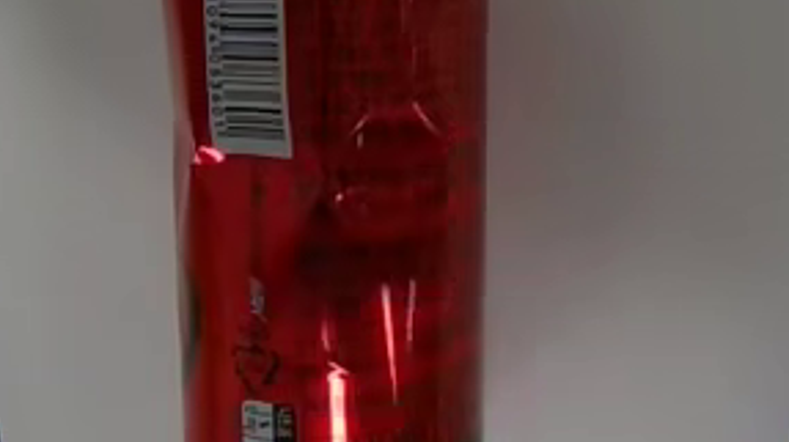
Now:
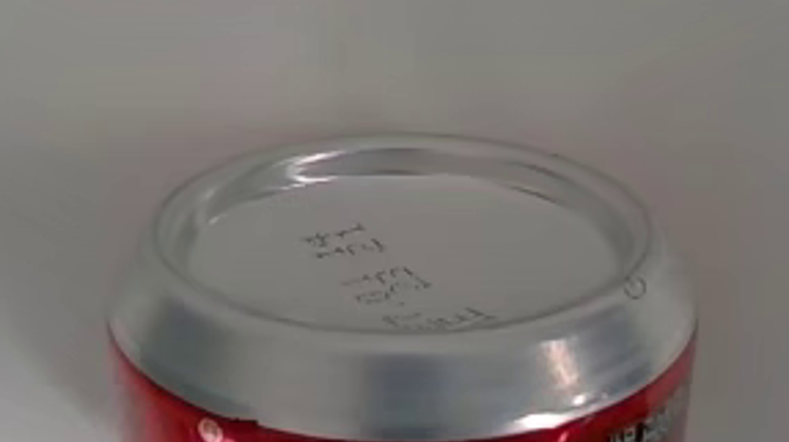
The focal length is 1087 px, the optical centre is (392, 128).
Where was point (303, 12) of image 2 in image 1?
out of view
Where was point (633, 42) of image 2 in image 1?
out of view
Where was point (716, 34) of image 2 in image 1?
out of view
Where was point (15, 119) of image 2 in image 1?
out of view
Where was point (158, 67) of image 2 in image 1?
out of view
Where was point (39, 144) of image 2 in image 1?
out of view
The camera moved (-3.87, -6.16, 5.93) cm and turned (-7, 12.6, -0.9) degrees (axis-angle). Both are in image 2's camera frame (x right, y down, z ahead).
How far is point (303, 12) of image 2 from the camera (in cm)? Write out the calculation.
Same point in image 1: out of view, so can't triangulate
Depth by eye ≈ 12.4 cm
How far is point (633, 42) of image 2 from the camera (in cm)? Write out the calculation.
Same point in image 1: out of view, so can't triangulate
Depth by eye ≈ 12.3 cm
